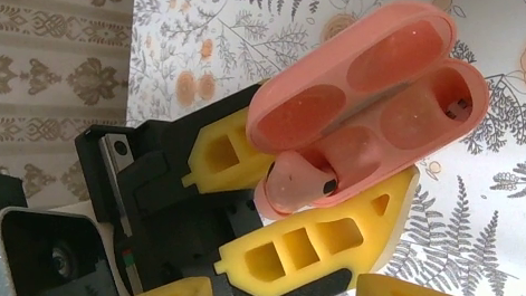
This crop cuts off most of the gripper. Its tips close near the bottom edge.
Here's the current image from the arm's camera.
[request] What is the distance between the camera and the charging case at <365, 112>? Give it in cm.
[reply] Its depth is about 10.8 centimeters.
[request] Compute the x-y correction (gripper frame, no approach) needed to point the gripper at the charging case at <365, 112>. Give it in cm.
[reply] Go 2.0 centimeters right and 3.0 centimeters up.
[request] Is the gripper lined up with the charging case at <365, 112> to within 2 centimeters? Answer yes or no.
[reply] No.
